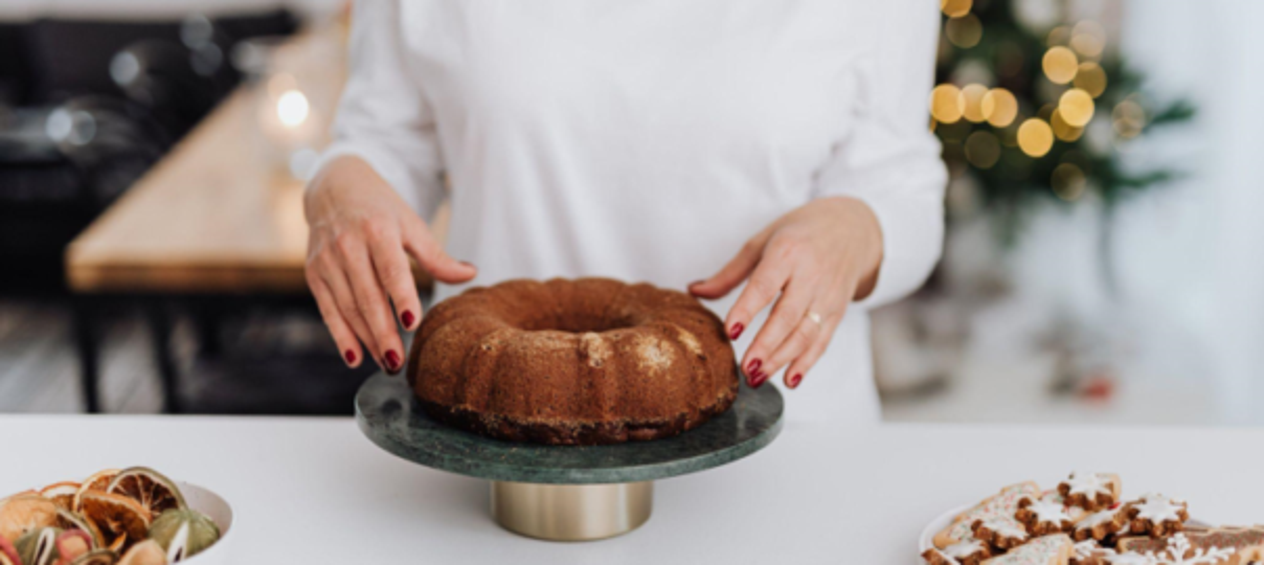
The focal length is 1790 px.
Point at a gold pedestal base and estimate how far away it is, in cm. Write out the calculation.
Position in the image: (572, 509)
Edge pixels: (492, 509), (651, 509)
Span in pixels = 651 - 492 = 159 px
Actual span: about 11.5 cm
Distance = focal length * actual span / span in pixels = 1790 * 11.5 / 159 = 129.5 cm
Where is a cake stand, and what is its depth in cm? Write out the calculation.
Position in the image: (566, 469)
Edge pixels: (360, 427), (766, 444)
Span in pixels = sqrt((766 - 360)^2 + (444 - 427)^2) = 406 px
Actual span: about 28.6 cm
Distance = focal length * actual span / span in pixels = 1790 * 28.6 / 406 = 126.1 cm
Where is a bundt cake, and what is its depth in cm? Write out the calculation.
Position in the image: (572, 363)
Edge pixels: (409, 358), (735, 367)
Span in pixels = sqrt((735 - 409)^2 + (367 - 358)^2) = 326 px
Actual span: about 23.3 cm
Distance = focal length * actual span / span in pixels = 1790 * 23.3 / 326 = 127.9 cm
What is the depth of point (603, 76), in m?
1.591
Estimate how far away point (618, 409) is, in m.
1.258
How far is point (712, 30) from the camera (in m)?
1.595
